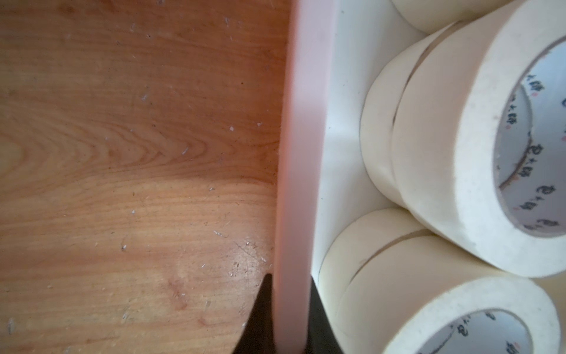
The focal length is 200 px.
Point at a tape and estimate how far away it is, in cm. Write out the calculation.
Position in the image: (460, 90)
Endpoints: (478, 19), (478, 257)
Apparent size = 257 − 19 = 238 px
True size ≈ 9.7 cm
Distance = focal length × true size ÷ apparent size = 200 × 9.7 ÷ 238 = 8.2 cm
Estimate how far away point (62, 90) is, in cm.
11.2
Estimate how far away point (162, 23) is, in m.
0.114
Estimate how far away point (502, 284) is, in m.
0.090
